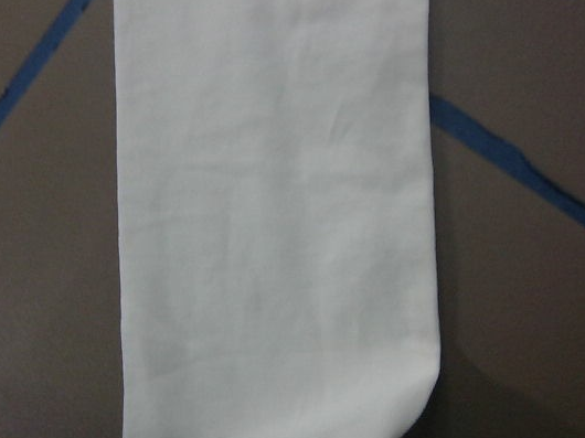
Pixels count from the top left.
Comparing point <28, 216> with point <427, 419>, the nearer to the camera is point <427, 419>.
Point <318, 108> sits twenty centimetres from the camera.
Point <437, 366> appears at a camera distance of eighteen centimetres.
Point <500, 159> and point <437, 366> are eight centimetres apart.
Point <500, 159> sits nineteen centimetres from the camera.
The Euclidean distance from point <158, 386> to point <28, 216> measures ten centimetres.
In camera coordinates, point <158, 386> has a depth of twenty centimetres.
